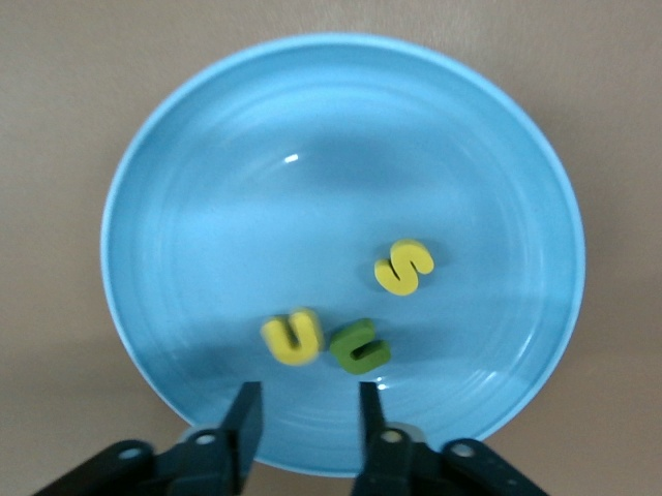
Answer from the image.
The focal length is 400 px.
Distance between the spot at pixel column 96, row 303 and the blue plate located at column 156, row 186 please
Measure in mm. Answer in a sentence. Between the spot at pixel column 96, row 303 and the blue plate located at column 156, row 186, the distance is 80 millimeters.
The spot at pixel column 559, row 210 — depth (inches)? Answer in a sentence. The camera sees the spot at pixel column 559, row 210 at a depth of 5.9 inches.
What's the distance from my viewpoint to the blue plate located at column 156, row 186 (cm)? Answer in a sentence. From the lens, the blue plate located at column 156, row 186 is about 16.3 centimeters away.
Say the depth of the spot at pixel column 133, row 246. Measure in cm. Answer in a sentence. In camera coordinates, the spot at pixel column 133, row 246 has a depth of 17.0 centimeters.
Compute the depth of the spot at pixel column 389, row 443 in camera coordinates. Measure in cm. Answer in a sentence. Looking through the camera, the spot at pixel column 389, row 443 is about 11.3 centimeters away.
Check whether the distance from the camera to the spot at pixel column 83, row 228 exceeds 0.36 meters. Nope.
